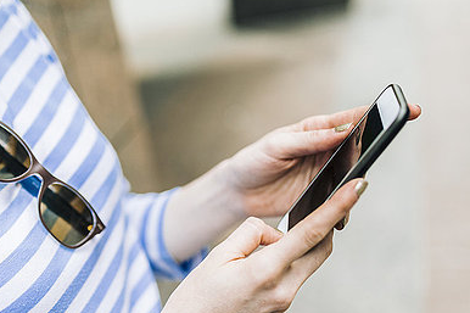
Lengthwise, the smartphone at pixel column 353, row 154 comes in at around thirteen centimetres.
The distance of the smartphone at pixel column 353, row 154 from the sunglasses at pixel column 21, row 167 is about twenty-four centimetres.
